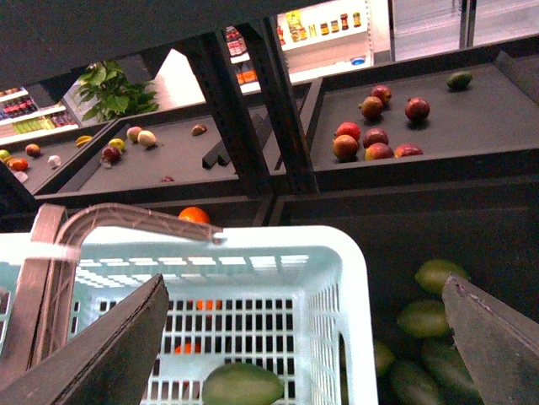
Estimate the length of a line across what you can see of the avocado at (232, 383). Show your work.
Actual size ~ 10.2 cm
Opposite edges: (203, 383), (284, 383)
Apparent size = 284 - 203 = 81 px
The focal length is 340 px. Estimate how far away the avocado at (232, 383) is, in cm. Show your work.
Depth = focal length * actual size / apparent size = 340 * 10.2 / 81 = 42.8 cm
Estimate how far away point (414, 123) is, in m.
1.05
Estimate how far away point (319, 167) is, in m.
0.91
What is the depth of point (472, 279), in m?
0.63
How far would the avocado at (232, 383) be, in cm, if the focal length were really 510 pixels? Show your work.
Depth = focal length * actual size / apparent size = 510 * 10.2 / 81 = 64.2 cm
